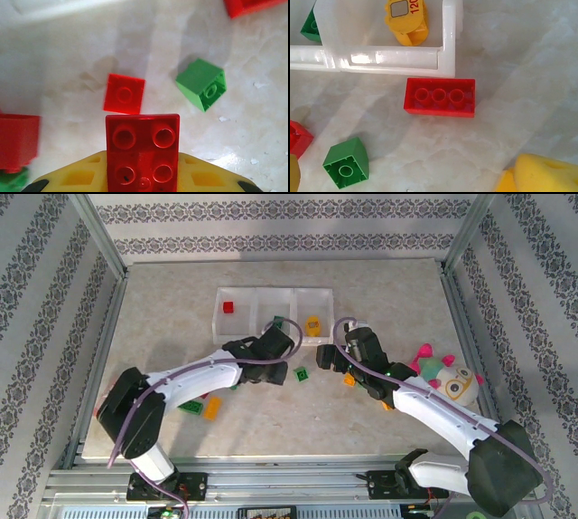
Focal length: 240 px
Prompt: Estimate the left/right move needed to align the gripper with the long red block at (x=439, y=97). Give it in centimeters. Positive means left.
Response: -3.2

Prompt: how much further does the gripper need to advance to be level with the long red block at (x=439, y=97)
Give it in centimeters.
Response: 11.9

